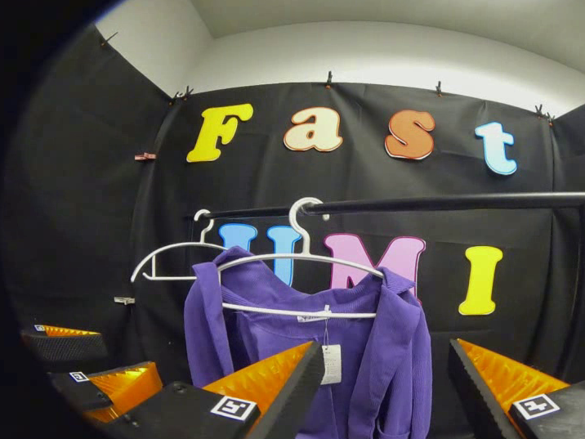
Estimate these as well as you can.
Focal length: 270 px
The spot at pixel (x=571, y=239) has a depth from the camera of 56.8 cm.
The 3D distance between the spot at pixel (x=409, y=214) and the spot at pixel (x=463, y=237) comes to 22.1 cm.
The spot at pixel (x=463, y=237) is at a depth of 76.6 cm.
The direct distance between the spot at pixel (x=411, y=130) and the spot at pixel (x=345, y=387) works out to 96.0 cm.
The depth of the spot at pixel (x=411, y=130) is 87.5 cm.
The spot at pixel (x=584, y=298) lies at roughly 10.2 cm from the camera.
